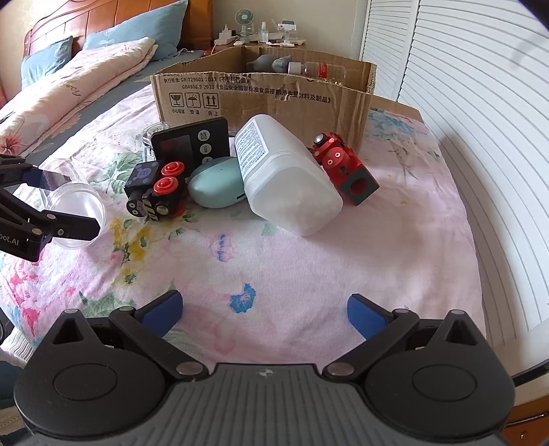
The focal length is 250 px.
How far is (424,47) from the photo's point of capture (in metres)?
0.43

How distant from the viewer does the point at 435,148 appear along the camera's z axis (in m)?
0.29

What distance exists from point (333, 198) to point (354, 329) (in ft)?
0.27

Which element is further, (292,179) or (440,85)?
(440,85)

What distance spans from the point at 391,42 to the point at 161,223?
3.422 ft

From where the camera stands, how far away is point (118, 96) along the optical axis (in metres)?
0.65

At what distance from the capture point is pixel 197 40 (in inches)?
40.59

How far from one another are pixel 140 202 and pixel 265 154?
4.05 inches

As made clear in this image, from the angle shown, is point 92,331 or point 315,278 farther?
point 315,278

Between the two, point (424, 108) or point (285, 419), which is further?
point (424, 108)

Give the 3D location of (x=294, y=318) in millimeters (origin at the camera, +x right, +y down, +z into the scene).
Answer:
(17, 49, 146)

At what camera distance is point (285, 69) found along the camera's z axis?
357 millimetres

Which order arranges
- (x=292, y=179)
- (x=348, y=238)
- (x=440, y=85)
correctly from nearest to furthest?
(x=292, y=179) < (x=348, y=238) < (x=440, y=85)

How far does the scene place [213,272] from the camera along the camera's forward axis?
16.6cm

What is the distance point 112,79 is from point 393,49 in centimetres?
108.6

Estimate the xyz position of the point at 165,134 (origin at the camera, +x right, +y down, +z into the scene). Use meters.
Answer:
(-0.085, -0.086, 0.194)

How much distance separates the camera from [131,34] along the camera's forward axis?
0.85 metres

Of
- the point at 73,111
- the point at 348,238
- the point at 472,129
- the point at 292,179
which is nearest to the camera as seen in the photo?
the point at 292,179

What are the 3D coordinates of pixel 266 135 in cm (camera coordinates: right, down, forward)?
(0.1, -6.8, 16.4)

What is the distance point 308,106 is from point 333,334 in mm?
196

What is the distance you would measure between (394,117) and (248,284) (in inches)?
14.17

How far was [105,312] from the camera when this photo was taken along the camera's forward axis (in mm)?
142

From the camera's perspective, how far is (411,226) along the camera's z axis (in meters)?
0.19
